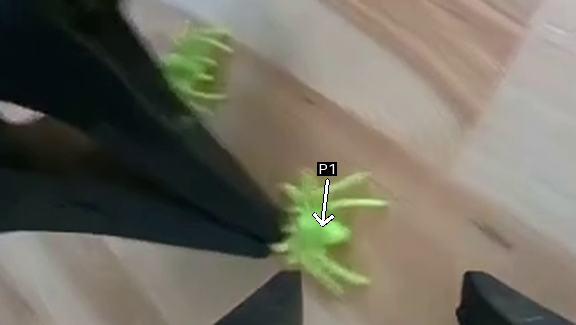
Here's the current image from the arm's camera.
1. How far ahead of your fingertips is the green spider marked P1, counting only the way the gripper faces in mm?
36 mm along the approach axis.
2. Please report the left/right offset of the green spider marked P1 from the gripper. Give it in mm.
Around 15 mm left.
